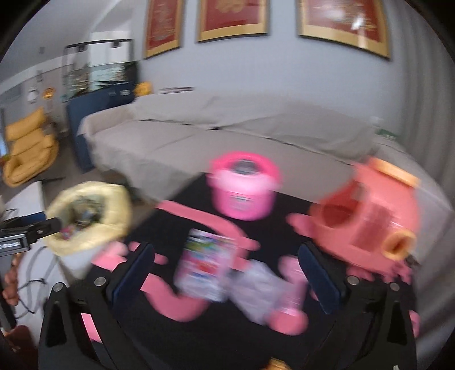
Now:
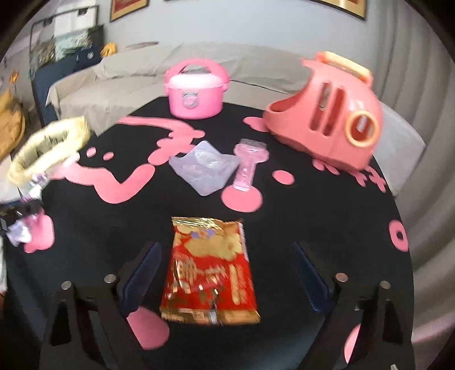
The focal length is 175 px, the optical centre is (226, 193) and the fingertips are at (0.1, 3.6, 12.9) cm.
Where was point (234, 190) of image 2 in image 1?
[283, 314]
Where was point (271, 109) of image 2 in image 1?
[321, 219]
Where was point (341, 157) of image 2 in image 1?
[376, 267]
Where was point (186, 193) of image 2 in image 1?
[239, 323]
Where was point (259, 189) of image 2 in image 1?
[306, 312]
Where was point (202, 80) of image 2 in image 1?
[254, 185]
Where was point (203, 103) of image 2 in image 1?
[254, 208]
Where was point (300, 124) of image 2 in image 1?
[346, 242]
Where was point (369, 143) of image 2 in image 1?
[403, 255]
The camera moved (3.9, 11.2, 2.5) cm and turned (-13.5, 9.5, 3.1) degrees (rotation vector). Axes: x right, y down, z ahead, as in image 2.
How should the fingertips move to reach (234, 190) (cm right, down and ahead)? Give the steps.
In image 1: (283, 314)
Lens distortion: too large to triangulate
Estimated depth ≈ 20.0 cm
Right of the camera = (x - centre x) * depth / focal length = (234 - 226) * 20.0 / 175 = 0.9 cm
Down from the camera = (y - centre y) * depth / focal length = (190 - 193) * 20.0 / 175 = -0.3 cm
From the fingertips = (right, down, depth) - fingertips = (0.9, -0.3, 20.0) - (0.1, 3.6, 12.9) = (0.8, -3.9, 7.1) cm
Between the fingers? no
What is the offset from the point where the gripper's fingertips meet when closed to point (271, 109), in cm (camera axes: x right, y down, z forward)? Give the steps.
In image 1: (321, 219)
Lens distortion: too large to triangulate
Estimated depth ≈ 29.3 cm
Right of the camera ≈ 8.5 cm
Down from the camera ≈ -15.6 cm
From the fingertips = (right, down, depth) - fingertips = (8.5, -15.6, 29.3) - (0.1, 3.6, 12.9) = (8.4, -19.2, 16.4) cm
Between the fingers? no
